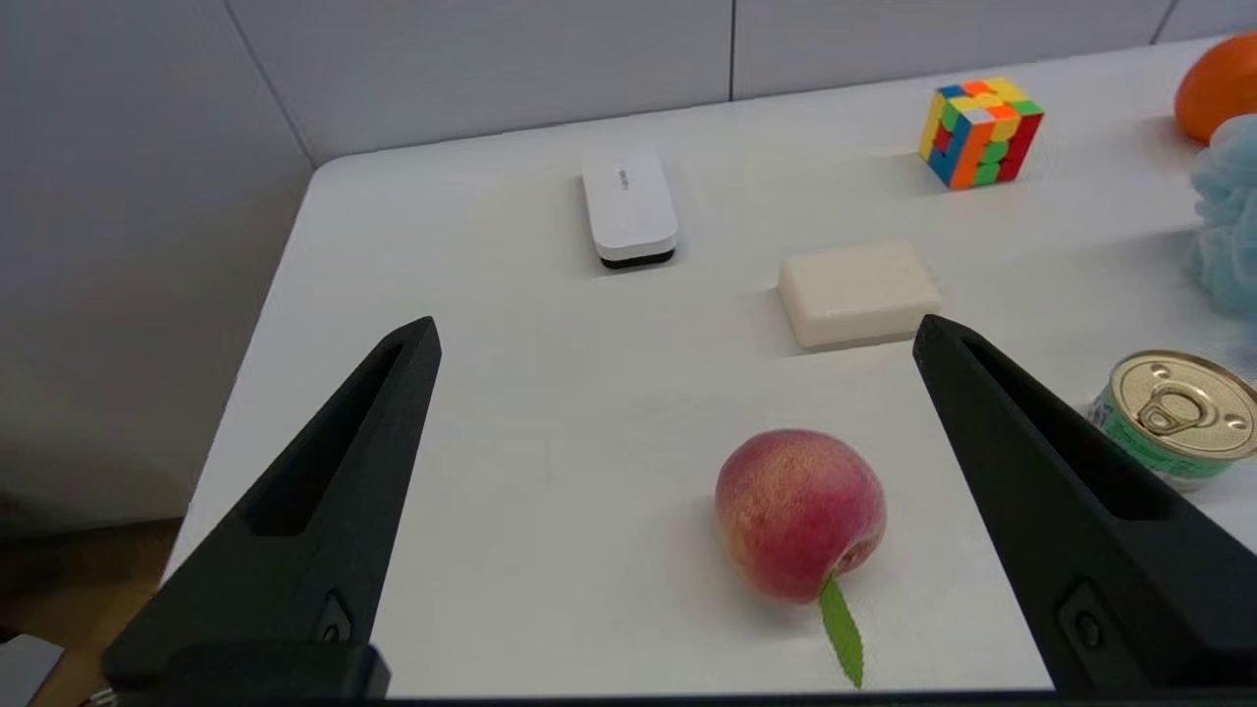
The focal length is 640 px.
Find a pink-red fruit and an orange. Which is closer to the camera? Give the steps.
Pink-red fruit: at (800, 512), depth ≈ 25.5 cm
Orange: at (1218, 88), depth ≈ 45.7 cm
Compare the depths: 25.5 < 45.7
Closer: pink-red fruit
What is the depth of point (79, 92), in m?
0.526
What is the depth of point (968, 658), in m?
0.275
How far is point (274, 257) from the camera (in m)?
0.679
